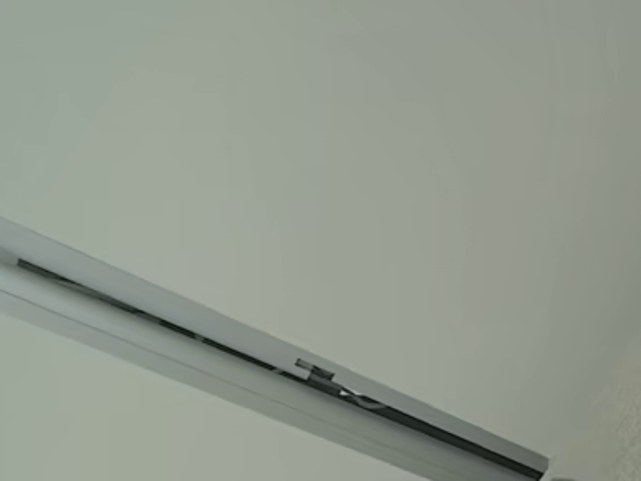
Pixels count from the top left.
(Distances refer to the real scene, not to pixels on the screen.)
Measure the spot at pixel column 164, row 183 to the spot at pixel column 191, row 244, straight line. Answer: approx. 2.0 inches
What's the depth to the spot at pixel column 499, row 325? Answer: approx. 27.3 inches
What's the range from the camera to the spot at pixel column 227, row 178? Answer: approx. 27.6 inches
